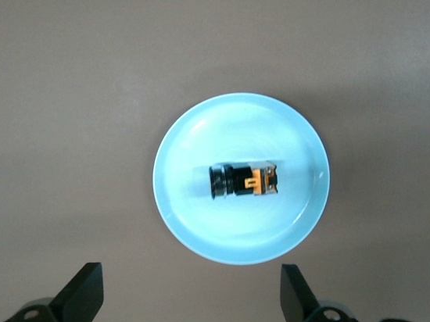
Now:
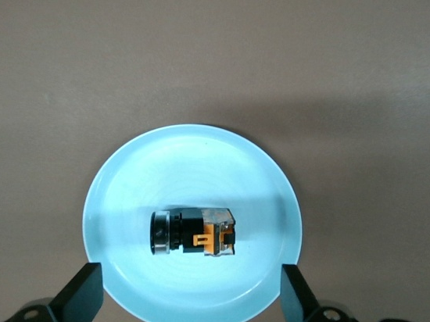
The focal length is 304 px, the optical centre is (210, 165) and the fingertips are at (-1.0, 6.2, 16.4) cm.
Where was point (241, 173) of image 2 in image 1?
[276, 131]
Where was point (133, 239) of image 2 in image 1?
[192, 194]
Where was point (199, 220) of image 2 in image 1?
[247, 168]
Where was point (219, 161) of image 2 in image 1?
[257, 122]
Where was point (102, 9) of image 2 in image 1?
[153, 10]
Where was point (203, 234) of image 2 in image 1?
[252, 177]
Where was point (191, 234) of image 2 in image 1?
[243, 178]
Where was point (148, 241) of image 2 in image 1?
[208, 190]
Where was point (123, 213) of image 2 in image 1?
[184, 173]
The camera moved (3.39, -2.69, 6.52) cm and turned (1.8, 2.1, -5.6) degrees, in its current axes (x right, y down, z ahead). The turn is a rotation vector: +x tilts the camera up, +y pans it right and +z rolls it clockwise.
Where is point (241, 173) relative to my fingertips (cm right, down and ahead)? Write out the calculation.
Same point in image 1: (276, 131)
Lens distortion: small
Without the rotation = (276, 131) rotated by (-1.8, -2.1, 5.6) degrees = (267, 147)
Shift in x = 267 - 241 = 26 px
Pixels from centre = 267 - 210 = 57 px
Depth = (focal length * move right - pixels from centre * move ahead) / shift = (304 * 3.39 - 57 * 6.52) / 26 = (1030.56 - 371.64) / 26 = 658.92 / 26 = 25.3 cm
Right of the camera = (x - centre x) * depth / focal length = (241 - 210) * 25.3 / 304 = 2.6 cm
Down from the camera = (y - centre y) * depth / focal length = (173 - 165) * 25.3 / 304 = 0.7 cm
From the fingertips = (right, down, depth) - fingertips = (2.6, 0.7, 25.3) - (-1.0, 6.2, 16.4) = (3.6, -5.5, 8.9) cm
Would the fingertips close on that exact spot? no
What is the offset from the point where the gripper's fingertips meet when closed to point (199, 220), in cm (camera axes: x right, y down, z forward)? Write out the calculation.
Same point in image 1: (247, 168)
Lens distortion: small
Without the rotation = (247, 168) rotated by (-1.8, -2.1, 5.6) degrees = (235, 181)
Shift in y = 181 - 220 = -39 px
Pixels from centre = 181 - 165 = 16 px
Depth = (focal length * move down - pixels from centre * move ahead) / shift = (304 * (-2.69) - 16 * 6.52) / (-39) = (-817.76 - 104.32) / (-39) = -922.08 / (-39) = 23.6 cm
Right of the camera = (x - centre x) * depth / focal length = (199 - 210) * 23.6 / 304 = -0.9 cm
Down from the camera = (y - centre y) * depth / focal length = (220 - 165) * 23.6 / 304 = 4.3 cm
From the fingertips = (right, down, depth) - fingertips = (-0.9, 4.3, 23.6) - (-1.0, 6.2, 16.4) = (0.1, -1.9, 7.2) cm
Would the fingertips close on that exact spot? no
